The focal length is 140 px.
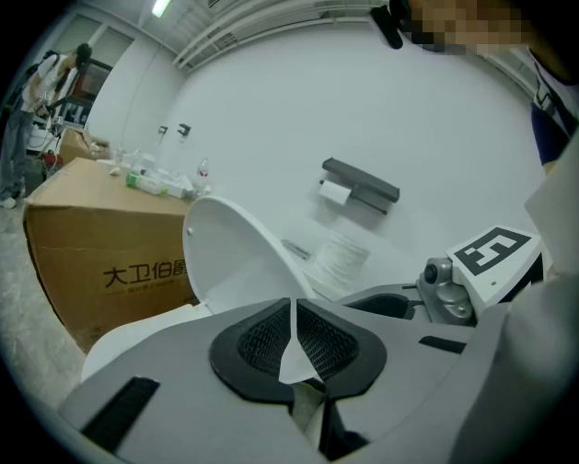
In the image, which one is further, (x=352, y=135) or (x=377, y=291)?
(x=352, y=135)

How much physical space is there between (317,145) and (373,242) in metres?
0.465

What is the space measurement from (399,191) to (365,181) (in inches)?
5.37

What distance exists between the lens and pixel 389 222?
0.444 meters

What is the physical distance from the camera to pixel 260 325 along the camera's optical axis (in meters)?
0.067

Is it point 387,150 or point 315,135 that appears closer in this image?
point 387,150

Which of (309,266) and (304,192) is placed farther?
(304,192)

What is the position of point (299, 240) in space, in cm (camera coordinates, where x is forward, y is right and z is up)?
(59.9, 4.4, -3.8)

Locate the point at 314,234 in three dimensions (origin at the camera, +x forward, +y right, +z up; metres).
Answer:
(0.572, 0.104, -0.010)

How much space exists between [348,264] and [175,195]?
71.9 cm

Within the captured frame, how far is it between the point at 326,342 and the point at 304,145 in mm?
680

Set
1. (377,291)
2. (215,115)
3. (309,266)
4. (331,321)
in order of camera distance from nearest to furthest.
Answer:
(331,321)
(377,291)
(309,266)
(215,115)

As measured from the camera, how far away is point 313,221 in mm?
573

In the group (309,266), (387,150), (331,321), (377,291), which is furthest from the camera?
(387,150)

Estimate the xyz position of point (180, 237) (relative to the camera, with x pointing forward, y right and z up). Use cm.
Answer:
(42.8, -39.0, -2.3)

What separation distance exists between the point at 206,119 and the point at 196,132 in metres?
0.163

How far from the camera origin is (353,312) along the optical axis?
78mm

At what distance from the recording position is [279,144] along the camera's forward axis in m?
0.622

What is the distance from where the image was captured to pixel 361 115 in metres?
0.445

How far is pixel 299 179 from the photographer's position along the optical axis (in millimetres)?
586

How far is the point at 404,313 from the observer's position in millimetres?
93

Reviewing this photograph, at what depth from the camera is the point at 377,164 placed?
440 millimetres

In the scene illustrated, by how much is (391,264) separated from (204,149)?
1.396m
